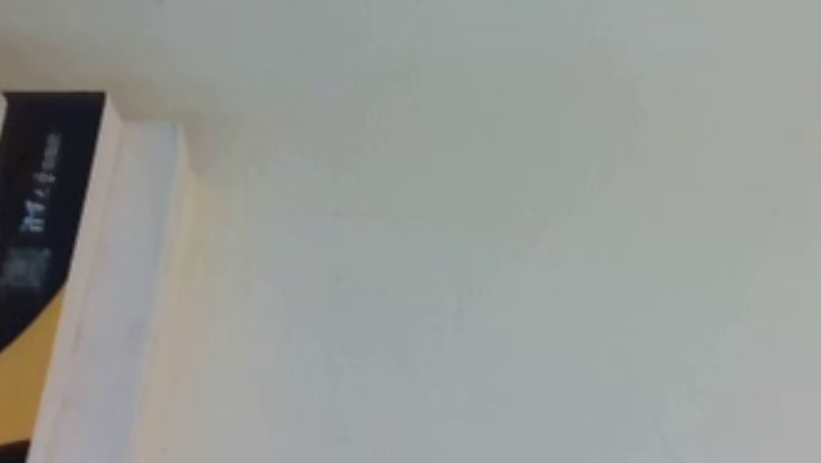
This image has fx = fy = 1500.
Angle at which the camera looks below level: 60 degrees
